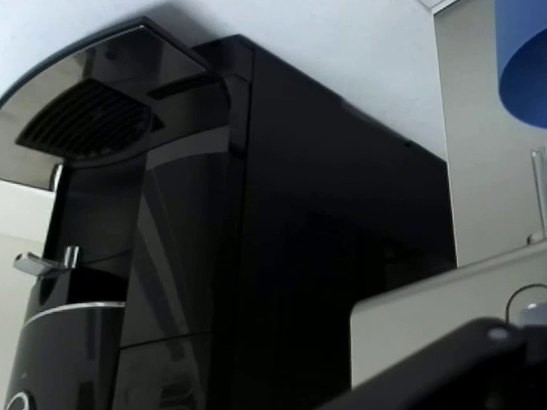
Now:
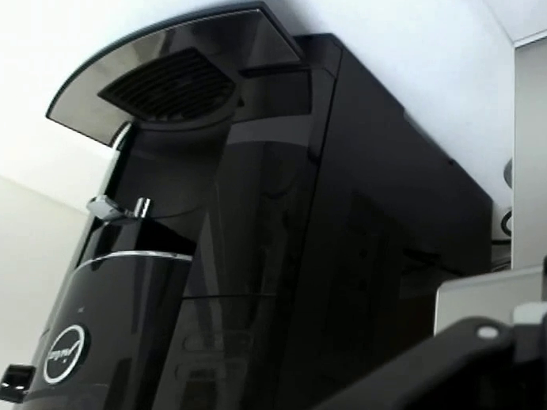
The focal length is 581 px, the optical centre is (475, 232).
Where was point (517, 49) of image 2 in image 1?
[435, 16]
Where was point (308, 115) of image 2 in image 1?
[224, 127]
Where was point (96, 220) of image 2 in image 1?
[37, 274]
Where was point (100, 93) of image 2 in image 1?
[18, 141]
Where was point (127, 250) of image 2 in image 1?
[59, 305]
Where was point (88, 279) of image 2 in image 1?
[28, 341]
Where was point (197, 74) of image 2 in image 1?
[108, 104]
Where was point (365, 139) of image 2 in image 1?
[298, 141]
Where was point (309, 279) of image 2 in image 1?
[250, 306]
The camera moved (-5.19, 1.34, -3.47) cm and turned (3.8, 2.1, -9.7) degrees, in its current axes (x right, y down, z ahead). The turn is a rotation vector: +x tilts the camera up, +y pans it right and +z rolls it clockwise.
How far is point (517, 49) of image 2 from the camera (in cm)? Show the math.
Match in image 1: (435, 16)
Lens distortion: small
With the camera's turn undone = (435, 16) rotated by (-3.8, -2.1, 9.7) degrees = (448, 53)
Shift in x = 448 - 517 = -69 px
Pixels from centre = 448 - 475 = -27 px
Depth = (focal length * move right - pixels from centre * move ahead) / shift = (581 * (-5.19) - (-27) * (-3.47)) / (-69) = (-3015.39 - 93.69) / (-69) = -3109.08 / (-69) = 45.1 cm
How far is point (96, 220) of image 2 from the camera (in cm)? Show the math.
Match in image 1: (37, 274)
Lens distortion: small
With the camera's turn undone = (37, 274) rotated by (-3.8, -2.1, 9.7) degrees = (-3, 236)
Shift in x = -3 - 96 = -99 px
Pixels from centre = -3 - 475 = -478 px
Depth = (focal length * move right - pixels from centre * move ahead) / shift = (581 * (-5.19) - (-478) * (-3.47)) / (-99) = (-3015.39 - 1658.66) / (-99) = -4674.05 / (-99) = 47.2 cm
